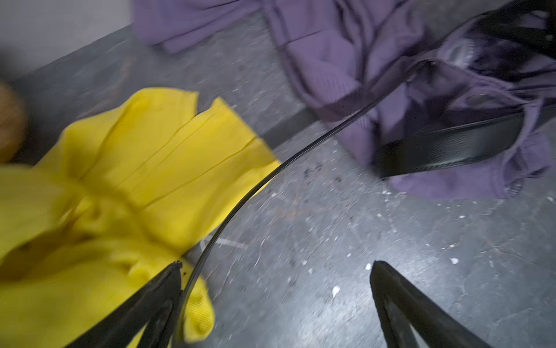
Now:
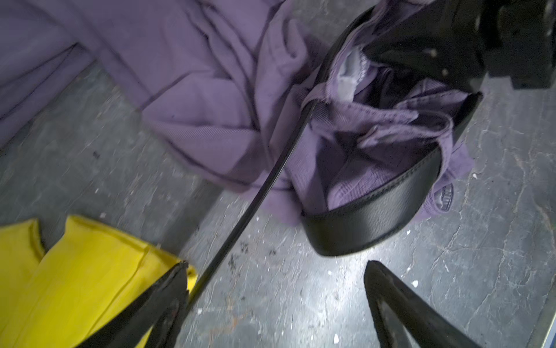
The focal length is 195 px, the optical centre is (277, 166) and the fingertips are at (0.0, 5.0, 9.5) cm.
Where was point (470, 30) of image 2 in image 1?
out of view
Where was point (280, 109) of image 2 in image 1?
[385, 71]
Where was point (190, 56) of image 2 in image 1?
[326, 20]
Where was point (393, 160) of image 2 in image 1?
[475, 122]
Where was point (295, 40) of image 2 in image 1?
[416, 23]
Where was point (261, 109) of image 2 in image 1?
[370, 68]
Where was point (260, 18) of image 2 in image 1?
[387, 7]
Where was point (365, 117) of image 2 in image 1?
[464, 78]
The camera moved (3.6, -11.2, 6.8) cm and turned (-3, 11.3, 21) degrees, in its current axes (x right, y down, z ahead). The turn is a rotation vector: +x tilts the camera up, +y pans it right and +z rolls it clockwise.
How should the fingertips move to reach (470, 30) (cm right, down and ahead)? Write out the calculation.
Match in image 1: out of view, so can't triangulate
Estimated depth ~ 9.2 cm
Right of the camera ~ 9.2 cm
Down from the camera ~ -6.0 cm
From the fingertips = (right, down, depth) - fingertips = (9.2, -6.0, 9.2) - (0.0, 5.0, 9.5) = (9.2, -11.0, -0.3) cm
Would the fingertips close on that exact spot? no
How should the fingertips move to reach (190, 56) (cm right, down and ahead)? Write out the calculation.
Match in image 1: (326, 20)
Lens distortion: small, but non-square pixels can throw off triangulation
Estimated depth ~ 23.6 cm
Right of the camera ~ -10.6 cm
Down from the camera ~ -12.5 cm
From the fingertips = (right, down, depth) - fingertips = (-10.6, -12.5, 23.6) - (0.0, 5.0, 9.5) = (-10.6, -17.5, 14.1) cm
Would the fingertips close on that exact spot? no
